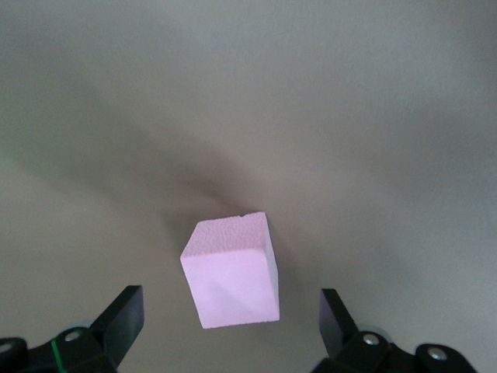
(1) Give the horizontal offset in the image from the fingertips to the pink block at column 228, row 263. Use a full sentence.
Solution: The arm's lateral step to align the jaws with the pink block at column 228, row 263 is 0.4 centimeters to the left.
(2) Compute the distance along the gripper's forward axis from the finger tips to the pink block at column 228, row 263. Use a full sentence.
Solution: The approach depth from the fingertips to the pink block at column 228, row 263 is about 3.1 centimeters.
